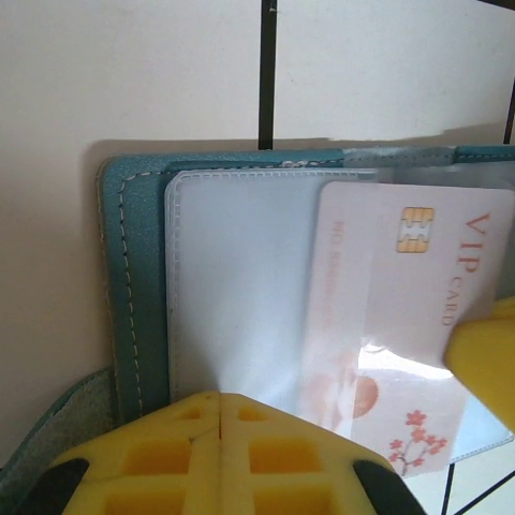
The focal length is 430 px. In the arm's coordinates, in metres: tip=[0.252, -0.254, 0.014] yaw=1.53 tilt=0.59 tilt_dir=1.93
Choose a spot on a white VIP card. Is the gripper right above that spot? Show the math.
White VIP card: at (421, 249)
Going straight down, the gripper lands at: (201, 400)
Gap right in the image ≈ 0.055 m
Gap up in the image ≈ 0.033 m
Image right, in the arm's axes = (cos(yaw), sin(yaw)) = (cos(1.53), sin(1.53)) = (0.041, 0.999)
Image up, in the arm's axes = (-sin(yaw), cos(yaw)) = (-0.999, 0.041)
Move = gap right × image right + gap up × image up = 0.055 × (0.041, 0.999) + 0.033 × (-0.999, 0.041) = (-0.031, 0.056) m
Target = tip + move = (0.252, -0.254) + (-0.031, 0.056) = (0.221, -0.198) m
Distance to move = √((-0.031)² + 0.056²) = 0.064 m
Lined up (within 0.02 m)? 0.064 ≥ 0.02, so no
